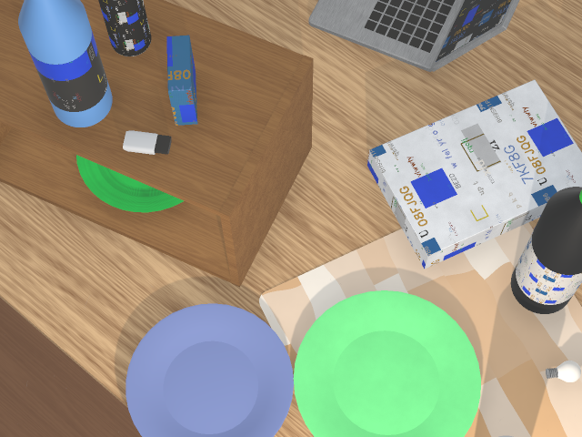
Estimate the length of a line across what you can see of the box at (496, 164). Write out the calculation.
True span ~ 28.1 cm
Edges: (393, 211), (568, 132)
Apparent span = sqrt((568 - 393)**2 + (211 - 132)**2) = 192 px
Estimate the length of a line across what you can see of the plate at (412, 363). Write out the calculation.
True span ~ 24.9 cm
Edges: (295, 363), (477, 363)
Apparent span = 477 - 295 = 182 px
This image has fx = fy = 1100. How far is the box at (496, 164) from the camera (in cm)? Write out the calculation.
Distance from the camera = focal length * true span / apparent span = 1100 * 28.1 / 192 = 161.0 cm
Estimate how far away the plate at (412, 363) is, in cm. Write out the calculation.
Distance from the camera = focal length * true span / apparent span = 1100 * 24.9 / 182 = 150.5 cm
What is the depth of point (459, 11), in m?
1.72
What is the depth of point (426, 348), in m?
1.51
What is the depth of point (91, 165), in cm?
161.1
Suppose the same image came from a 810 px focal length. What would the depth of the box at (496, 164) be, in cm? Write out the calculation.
Distance from the camera = focal length * true span / apparent span = 810 * 28.1 / 192 = 118.5 cm
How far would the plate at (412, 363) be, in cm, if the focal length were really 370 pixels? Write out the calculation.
Distance from the camera = focal length * true span / apparent span = 370 * 24.9 / 182 = 50.6 cm
